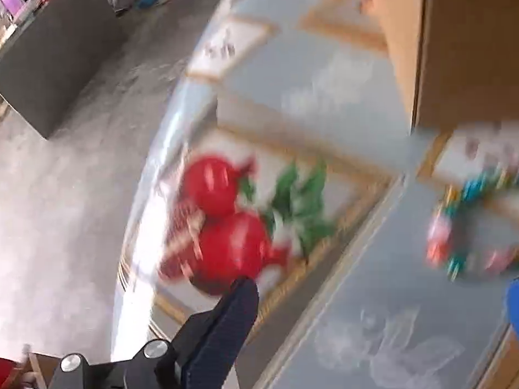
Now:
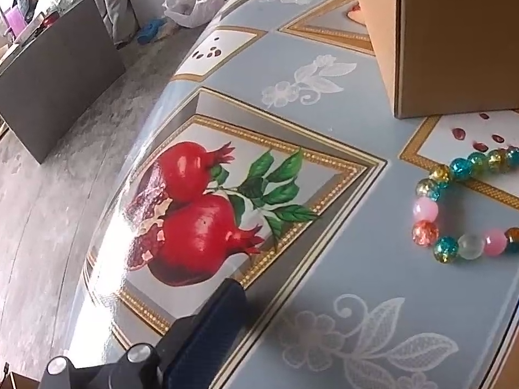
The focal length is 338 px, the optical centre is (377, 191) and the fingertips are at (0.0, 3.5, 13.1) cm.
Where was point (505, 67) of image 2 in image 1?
out of view
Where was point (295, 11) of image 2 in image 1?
[307, 1]
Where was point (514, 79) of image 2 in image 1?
out of view
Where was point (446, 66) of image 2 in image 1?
[463, 90]
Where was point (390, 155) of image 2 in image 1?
[408, 172]
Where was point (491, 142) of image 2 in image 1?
[502, 156]
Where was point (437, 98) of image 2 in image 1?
[453, 114]
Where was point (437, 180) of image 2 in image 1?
[450, 202]
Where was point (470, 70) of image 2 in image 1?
[487, 92]
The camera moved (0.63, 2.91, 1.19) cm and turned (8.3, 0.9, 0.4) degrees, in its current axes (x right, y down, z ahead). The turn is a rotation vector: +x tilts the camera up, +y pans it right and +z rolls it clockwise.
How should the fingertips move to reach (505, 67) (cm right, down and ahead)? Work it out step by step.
In image 1: out of view, so can't triangulate
Depth by eye ≈ 14.2 cm
Right of the camera ≈ 6.0 cm
Down from the camera ≈ -5.8 cm
Offset = (right, down, depth) - fingertips = (6.0, -5.8, 14.2) - (0.0, 3.5, 13.1) = (6.0, -9.3, 1.1) cm
Between the fingers? no
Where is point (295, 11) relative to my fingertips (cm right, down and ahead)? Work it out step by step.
In image 1: (307, 1)
Lens distortion: significant, but it mostly cancels in the depth
With the camera's turn undone = (307, 1) rotated by (-8.3, -0.9, -0.4) degrees = (305, 61)
Disparity in y = 61 - 11 = 50 px
Pixels from centre = 61 - 191 = -130 px
Depth = (focal length · move down - pixels from centre · move ahead) / disparity = (338 · 2.91 - (-130) · 1.19) / 50 = (983.58 - (-154.7)) / 50 = 1138.28 / 50 = 22.8 cm
Right of the camera ≈ -6.3 cm
Down from the camera ≈ -13.9 cm
Offset = (right, down, depth) - fingertips = (-6.3, -13.9, 22.8) - (0.0, 3.5, 13.1) = (-6.3, -17.4, 9.7) cm
Between the fingers? no
